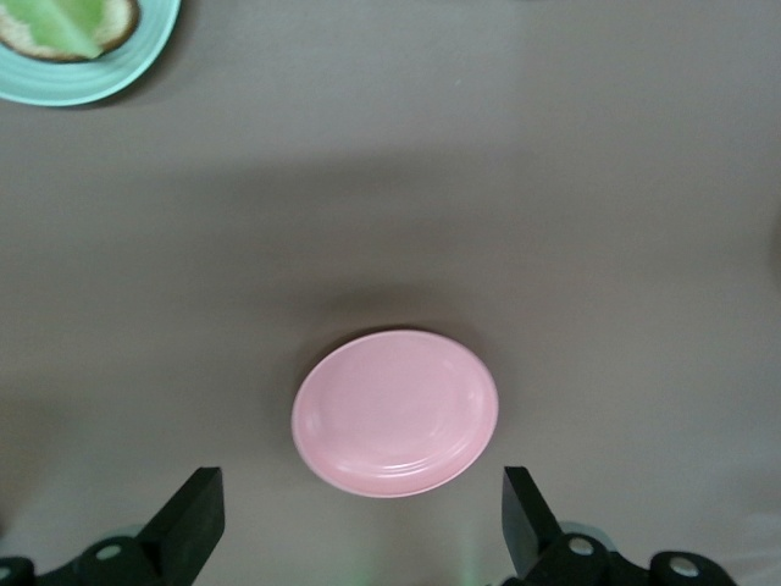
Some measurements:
Look at the blue plate near (28, 79). Is the pink plate near (397, 409) closer to the camera than that, or farther? Answer in JSON.
Answer: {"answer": "farther"}
Should the gripper move to the right or to the left in order to pull away from the blue plate near (28, 79)? Answer in JSON.
Answer: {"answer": "right"}
The pink plate near (397, 409) is the target. Which way does the blue plate near (28, 79) have to move in the image to reach it, right or left? Answer in JSON.
Answer: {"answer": "right"}
